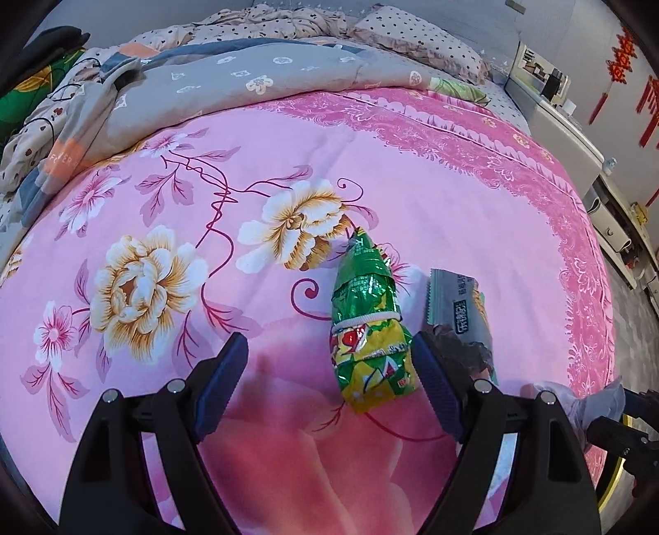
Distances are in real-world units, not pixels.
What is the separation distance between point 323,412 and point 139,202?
24.9 centimetres

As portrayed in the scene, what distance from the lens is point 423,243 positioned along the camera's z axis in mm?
213

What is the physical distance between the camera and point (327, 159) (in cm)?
25.3

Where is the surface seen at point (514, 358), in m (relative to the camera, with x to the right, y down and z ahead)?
(0.153, 0.076, 0.160)

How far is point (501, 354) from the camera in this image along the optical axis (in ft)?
0.535

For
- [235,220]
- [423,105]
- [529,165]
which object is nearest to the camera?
[235,220]

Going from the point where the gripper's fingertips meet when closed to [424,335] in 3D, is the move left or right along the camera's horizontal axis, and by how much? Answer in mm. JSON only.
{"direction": "right", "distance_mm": 44}

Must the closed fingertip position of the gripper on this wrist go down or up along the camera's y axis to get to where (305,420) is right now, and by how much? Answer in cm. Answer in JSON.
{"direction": "down", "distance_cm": 5.5}

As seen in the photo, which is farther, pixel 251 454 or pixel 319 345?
pixel 319 345

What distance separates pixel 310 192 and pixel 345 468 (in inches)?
8.52

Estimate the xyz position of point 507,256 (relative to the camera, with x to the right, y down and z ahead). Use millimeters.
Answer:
(182, -11, 215)

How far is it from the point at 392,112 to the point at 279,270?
341 mm

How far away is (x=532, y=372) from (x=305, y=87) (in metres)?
0.495

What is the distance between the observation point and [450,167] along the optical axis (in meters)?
0.285

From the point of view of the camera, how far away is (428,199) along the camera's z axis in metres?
0.244

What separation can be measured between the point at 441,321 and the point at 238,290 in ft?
0.451

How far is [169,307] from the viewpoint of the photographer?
15.2 cm

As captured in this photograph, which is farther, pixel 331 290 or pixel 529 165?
pixel 529 165

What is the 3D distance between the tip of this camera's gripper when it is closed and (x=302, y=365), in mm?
35

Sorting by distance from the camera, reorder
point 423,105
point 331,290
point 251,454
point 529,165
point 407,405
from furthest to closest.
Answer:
point 423,105 > point 529,165 > point 331,290 > point 407,405 > point 251,454

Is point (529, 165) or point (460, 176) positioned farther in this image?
point (529, 165)

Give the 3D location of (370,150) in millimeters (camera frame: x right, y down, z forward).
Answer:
(47, -140, 277)

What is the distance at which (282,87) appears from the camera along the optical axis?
0.330 meters

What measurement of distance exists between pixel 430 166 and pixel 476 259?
135mm

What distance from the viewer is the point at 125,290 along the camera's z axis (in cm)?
14.9

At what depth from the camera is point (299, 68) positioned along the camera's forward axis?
14.36 inches

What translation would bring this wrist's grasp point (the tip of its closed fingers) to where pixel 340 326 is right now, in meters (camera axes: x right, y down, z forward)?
(0.005, -0.003, 0.005)
